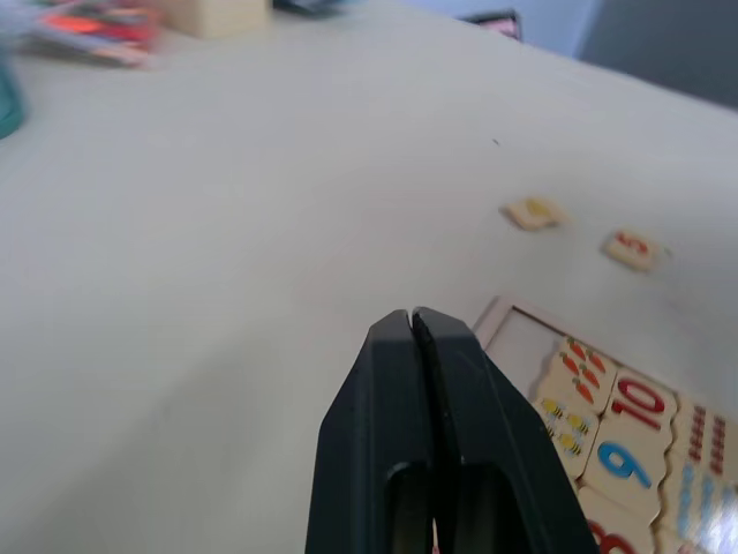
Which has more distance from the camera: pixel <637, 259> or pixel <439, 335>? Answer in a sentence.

Of pixel <439, 335> and pixel <637, 259>, the one farther from the camera is pixel <637, 259>.

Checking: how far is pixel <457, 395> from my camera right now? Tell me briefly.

The range from the camera to pixel <457, 395> is 6.7 centimeters.

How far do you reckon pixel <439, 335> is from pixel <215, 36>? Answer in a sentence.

Measured point to point, pixel <439, 335> and pixel <215, 36> are 49.2 centimeters apart.

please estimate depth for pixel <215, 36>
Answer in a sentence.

As far as I can tell, pixel <215, 36> is 46.3 centimeters from the camera.

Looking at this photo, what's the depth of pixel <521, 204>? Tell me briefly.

The camera sees pixel <521, 204> at a depth of 31.5 centimeters.

